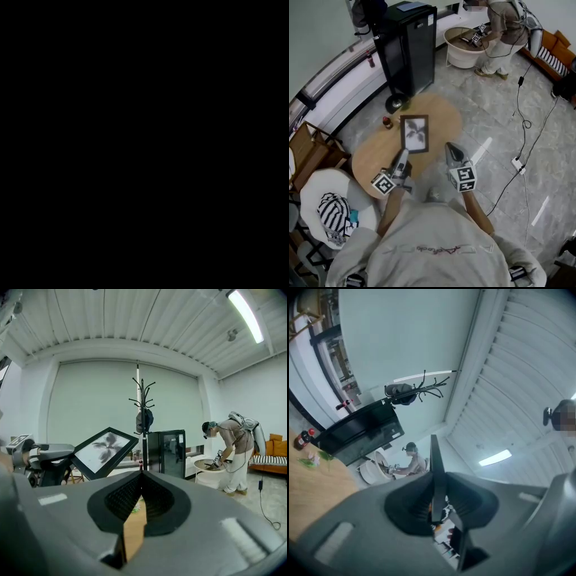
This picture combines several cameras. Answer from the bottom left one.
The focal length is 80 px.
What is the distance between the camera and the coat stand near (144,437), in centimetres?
99.5 cm
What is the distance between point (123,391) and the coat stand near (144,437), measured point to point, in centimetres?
98.6 cm
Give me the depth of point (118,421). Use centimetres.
140.2 cm
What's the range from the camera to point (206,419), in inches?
72.2 in
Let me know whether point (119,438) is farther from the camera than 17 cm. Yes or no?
Yes
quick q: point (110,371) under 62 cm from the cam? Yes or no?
No
